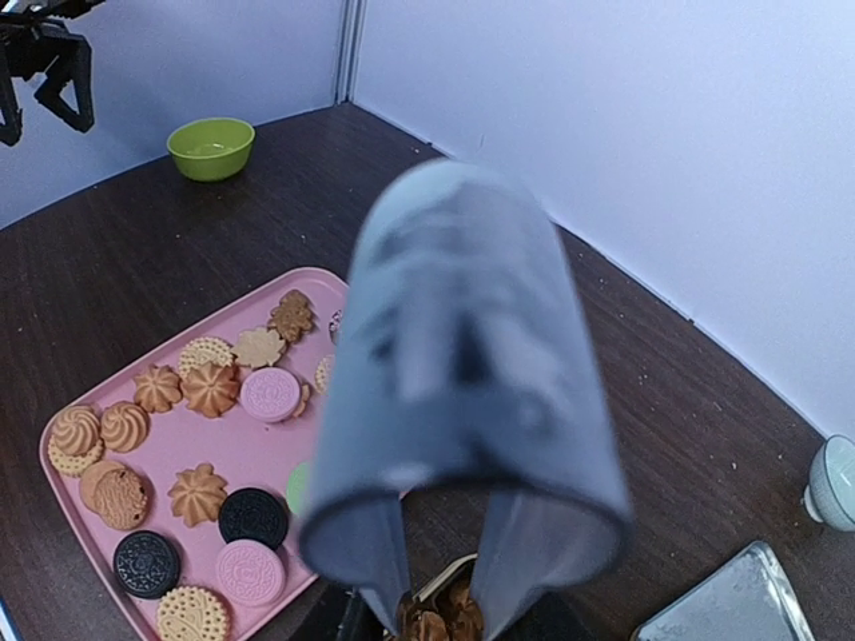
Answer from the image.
If I nudge the pink sandwich disc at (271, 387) horizontally to decrease its separation from the gripper, does it move left or right?
(A) right
(B) left
(A) right
In the camera image, does the pink sandwich disc fail to be on the gripper's left?
(A) yes
(B) no
(B) no
In a top-bottom mirrored copy of this photo, which side shows the pink tray at (250, 453), left or right?
(A) right
(B) left
(B) left
